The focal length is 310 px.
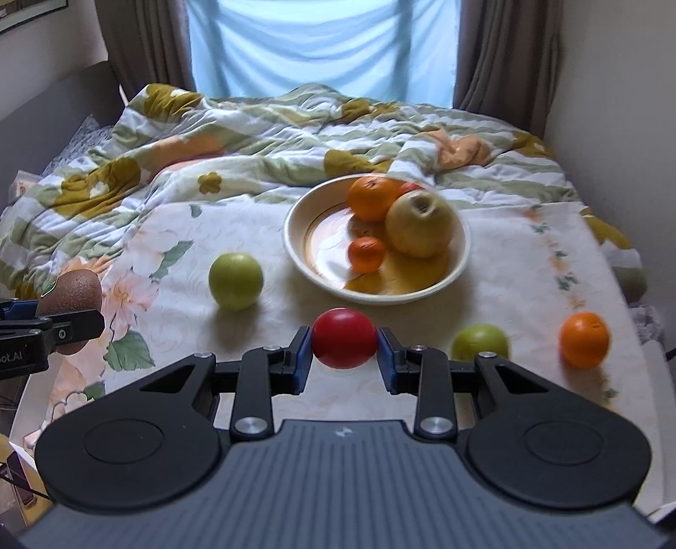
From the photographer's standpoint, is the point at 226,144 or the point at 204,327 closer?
the point at 204,327

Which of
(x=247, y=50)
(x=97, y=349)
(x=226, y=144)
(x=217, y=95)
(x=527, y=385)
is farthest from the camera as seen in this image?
(x=217, y=95)

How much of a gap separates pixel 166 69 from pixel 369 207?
1447mm

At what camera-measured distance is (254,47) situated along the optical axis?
48.57 inches

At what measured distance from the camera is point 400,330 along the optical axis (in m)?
0.275

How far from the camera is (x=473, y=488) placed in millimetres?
37

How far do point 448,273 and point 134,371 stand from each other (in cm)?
32.2

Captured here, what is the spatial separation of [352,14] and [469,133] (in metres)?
0.788

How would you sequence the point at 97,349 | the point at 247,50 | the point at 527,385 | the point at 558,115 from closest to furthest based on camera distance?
the point at 527,385 < the point at 97,349 < the point at 558,115 < the point at 247,50

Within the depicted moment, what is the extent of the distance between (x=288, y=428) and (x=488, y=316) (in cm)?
27.6

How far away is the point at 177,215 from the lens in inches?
15.67

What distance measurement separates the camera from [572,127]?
2.944 ft

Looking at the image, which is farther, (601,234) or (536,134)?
(536,134)

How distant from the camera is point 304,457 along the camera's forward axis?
0.046 meters

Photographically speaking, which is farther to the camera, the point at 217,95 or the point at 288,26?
the point at 217,95

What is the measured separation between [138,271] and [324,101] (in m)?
0.994

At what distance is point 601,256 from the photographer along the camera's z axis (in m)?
0.319

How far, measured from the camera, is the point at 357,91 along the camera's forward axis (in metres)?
1.372

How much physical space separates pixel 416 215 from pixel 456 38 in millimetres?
1381

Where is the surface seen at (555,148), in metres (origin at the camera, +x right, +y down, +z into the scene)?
(0.903, -0.472, 1.050)

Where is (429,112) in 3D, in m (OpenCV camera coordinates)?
(0.341, -0.575, 1.105)

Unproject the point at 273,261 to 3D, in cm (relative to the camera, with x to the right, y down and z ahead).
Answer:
(-7.4, 0.2, 33.6)

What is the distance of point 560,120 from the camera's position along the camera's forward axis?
977 mm
